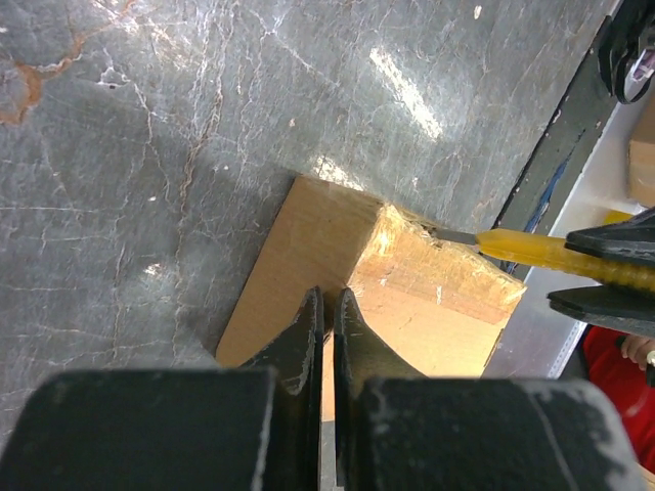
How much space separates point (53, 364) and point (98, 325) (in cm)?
1.8

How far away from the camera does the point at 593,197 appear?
0.48m

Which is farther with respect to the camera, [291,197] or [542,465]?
[291,197]

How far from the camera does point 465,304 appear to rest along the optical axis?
8.05 inches

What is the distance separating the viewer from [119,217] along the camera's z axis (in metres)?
0.13

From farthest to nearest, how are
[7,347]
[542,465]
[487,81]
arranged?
[487,81] → [7,347] → [542,465]

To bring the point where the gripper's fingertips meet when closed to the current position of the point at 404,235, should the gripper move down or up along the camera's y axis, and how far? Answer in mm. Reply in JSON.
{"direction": "up", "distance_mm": 23}

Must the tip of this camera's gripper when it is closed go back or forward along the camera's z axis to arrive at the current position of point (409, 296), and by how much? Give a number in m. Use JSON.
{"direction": "forward", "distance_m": 0.020}

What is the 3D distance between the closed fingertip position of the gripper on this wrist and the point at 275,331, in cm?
2.6

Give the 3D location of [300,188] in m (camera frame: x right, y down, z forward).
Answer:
(-0.014, -0.024, 0.168)

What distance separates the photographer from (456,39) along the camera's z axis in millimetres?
216

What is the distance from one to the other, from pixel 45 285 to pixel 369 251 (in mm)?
105

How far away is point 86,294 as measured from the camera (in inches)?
5.25

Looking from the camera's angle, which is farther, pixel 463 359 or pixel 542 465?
pixel 463 359

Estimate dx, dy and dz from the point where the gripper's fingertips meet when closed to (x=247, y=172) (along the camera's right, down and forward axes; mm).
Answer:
(-32, -48, 9)

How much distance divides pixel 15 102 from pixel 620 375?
113.5cm

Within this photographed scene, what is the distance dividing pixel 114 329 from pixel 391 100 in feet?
0.52

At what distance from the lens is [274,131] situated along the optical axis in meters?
0.16

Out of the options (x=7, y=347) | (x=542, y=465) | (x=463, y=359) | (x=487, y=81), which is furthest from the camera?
(x=487, y=81)

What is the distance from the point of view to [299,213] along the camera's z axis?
0.16m

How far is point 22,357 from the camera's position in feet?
0.42

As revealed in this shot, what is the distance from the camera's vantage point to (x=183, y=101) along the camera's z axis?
0.13 metres

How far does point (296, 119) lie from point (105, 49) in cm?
7.2

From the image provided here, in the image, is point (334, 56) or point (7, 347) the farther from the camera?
point (334, 56)

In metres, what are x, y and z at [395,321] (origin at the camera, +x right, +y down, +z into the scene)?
(0.026, 0.032, 0.171)

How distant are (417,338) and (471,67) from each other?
16.1cm

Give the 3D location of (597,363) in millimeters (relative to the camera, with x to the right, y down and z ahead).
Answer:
(642, 284, 966)
